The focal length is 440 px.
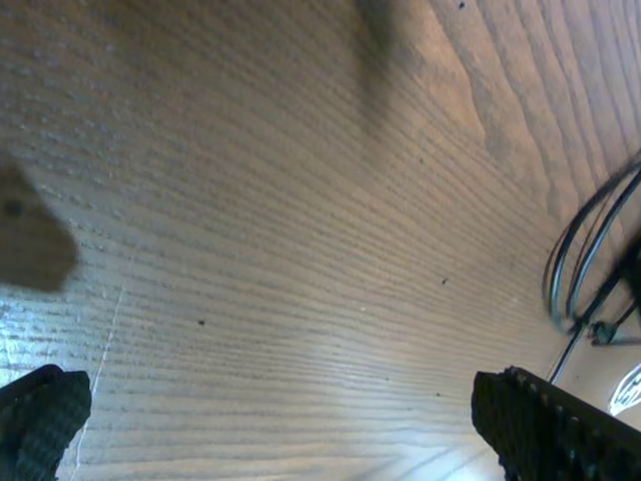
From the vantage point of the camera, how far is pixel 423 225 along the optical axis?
0.187 meters

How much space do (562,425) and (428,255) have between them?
13.1 centimetres

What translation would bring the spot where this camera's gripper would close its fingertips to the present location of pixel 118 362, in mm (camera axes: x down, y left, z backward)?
(3, 51, -29)

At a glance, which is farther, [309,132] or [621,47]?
[621,47]

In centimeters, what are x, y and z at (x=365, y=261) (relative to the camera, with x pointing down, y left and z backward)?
(0.8, -1.7, -17.4)

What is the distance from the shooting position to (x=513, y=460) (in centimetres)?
8.6

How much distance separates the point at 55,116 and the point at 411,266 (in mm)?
151

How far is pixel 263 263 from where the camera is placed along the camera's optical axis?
14.2cm

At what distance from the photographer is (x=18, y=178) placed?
0.286 feet

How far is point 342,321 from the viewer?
0.184 m

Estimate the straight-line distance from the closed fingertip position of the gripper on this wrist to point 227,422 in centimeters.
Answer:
8.7

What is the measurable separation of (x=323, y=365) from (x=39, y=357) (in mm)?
114

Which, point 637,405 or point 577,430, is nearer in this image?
point 577,430

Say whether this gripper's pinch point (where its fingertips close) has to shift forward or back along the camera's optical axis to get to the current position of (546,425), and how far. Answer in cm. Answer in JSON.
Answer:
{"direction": "back", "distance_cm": 2.0}

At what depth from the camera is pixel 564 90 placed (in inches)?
8.18

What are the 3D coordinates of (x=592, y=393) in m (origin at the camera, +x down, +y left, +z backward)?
(0.206, -0.363, -0.610)

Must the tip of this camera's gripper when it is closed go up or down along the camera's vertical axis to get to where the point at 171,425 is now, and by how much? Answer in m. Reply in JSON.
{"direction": "down", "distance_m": 0.032}

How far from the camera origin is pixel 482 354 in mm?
299

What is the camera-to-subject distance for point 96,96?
9.0 cm

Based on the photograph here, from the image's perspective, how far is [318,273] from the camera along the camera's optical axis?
0.526ft

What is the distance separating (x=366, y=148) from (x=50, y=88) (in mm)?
94

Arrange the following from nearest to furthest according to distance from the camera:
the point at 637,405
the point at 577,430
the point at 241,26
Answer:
the point at 577,430
the point at 241,26
the point at 637,405

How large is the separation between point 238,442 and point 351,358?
0.062m

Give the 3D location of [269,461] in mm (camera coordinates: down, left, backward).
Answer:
(103, 24, -199)

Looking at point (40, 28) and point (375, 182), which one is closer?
point (40, 28)

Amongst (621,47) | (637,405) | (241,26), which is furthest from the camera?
(637,405)

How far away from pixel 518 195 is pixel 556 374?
0.300 m
